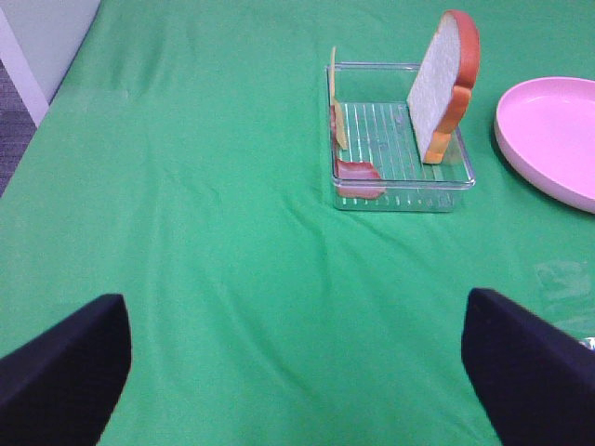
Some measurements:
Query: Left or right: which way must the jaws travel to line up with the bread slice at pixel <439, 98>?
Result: Right, as far as I can tell.
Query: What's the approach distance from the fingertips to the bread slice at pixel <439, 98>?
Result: Close to 36.8 centimetres.
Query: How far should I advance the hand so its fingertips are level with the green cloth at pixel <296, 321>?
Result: Around 22.3 centimetres forward.
